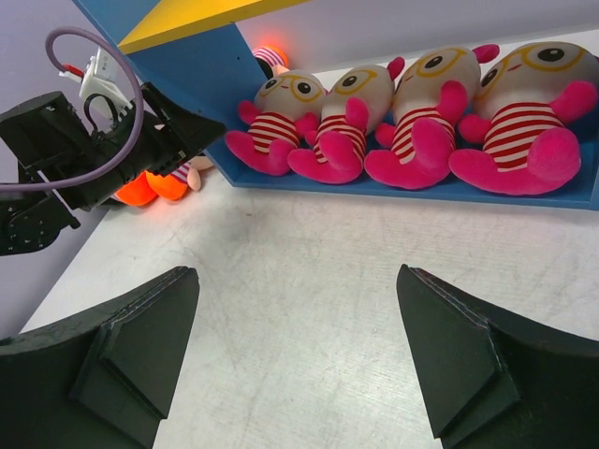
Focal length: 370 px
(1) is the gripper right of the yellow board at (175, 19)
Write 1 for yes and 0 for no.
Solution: 1
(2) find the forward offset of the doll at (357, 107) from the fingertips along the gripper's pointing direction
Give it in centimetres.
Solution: 32.4 centimetres
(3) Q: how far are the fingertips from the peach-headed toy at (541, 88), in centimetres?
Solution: 36.4 centimetres
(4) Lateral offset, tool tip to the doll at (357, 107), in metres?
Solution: 0.077 metres right
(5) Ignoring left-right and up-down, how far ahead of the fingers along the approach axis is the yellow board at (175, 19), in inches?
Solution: 13.7 inches
